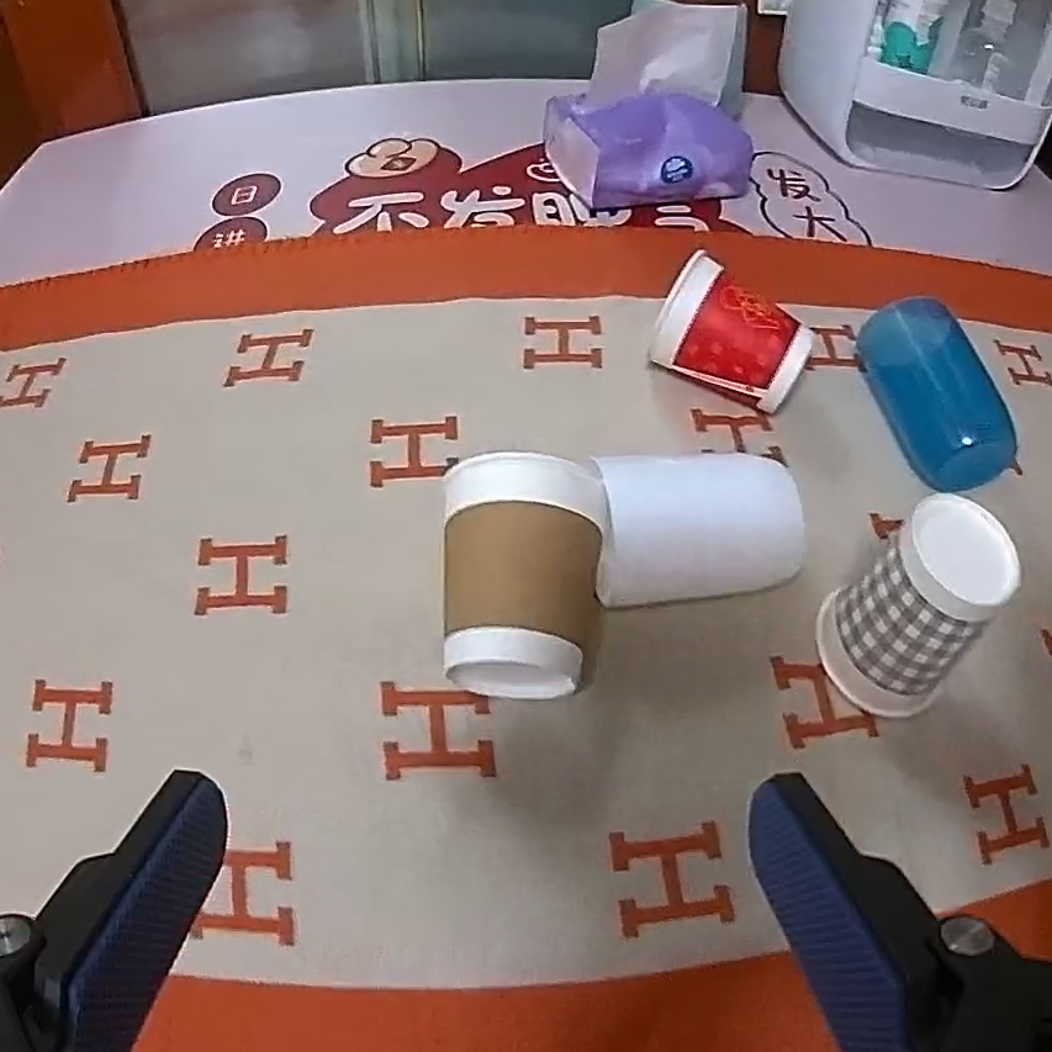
Prompt: What's the minimum gripper opening that fits around the white cup at (697, 523)?
[A] 1.1 in [B] 2.5 in [C] 1.7 in [D] 3.6 in
Response: B

Prompt: Measure the width of the brown-sleeved paper cup at (526, 518) from the image.
[A] 3.9 in [B] 2.4 in
Response: B

Prompt: What's the end-to-end length of the brown-sleeved paper cup at (526, 518)?
[A] 2.1 in [B] 0.6 in [C] 1.1 in [D] 4.0 in
Response: D

Prompt: distance from camera to the red cup at (718, 334)?
[A] 33.3 in [B] 50.0 in [C] 14.7 in [D] 22.1 in
Response: C

